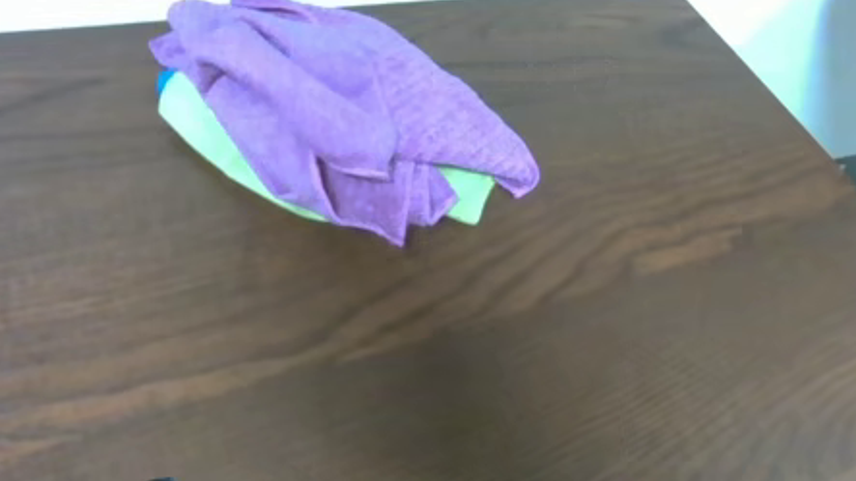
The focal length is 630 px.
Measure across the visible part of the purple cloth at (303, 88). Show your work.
Actual size ≈ 22.9 cm
Opposite edges: (187, 0), (452, 201)
Size in pixels = sqrt((452 - 187)^2 + (201 - 0)^2) = 333 px
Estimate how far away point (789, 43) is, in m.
0.919
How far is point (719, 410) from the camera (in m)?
0.416
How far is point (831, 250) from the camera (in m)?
0.524
